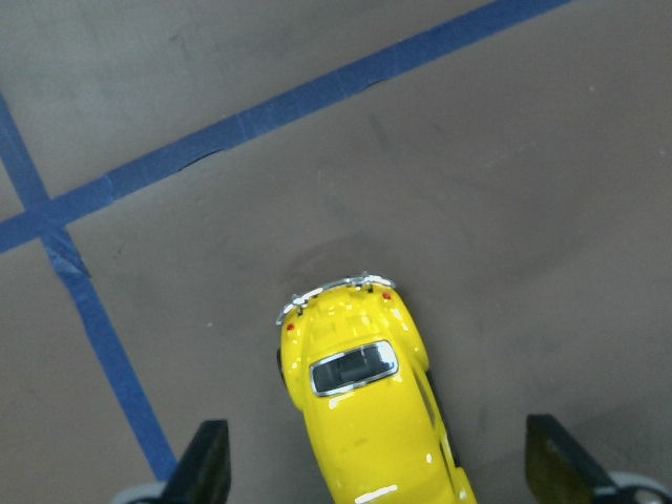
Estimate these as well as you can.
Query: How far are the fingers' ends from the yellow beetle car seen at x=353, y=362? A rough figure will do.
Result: 3 cm.
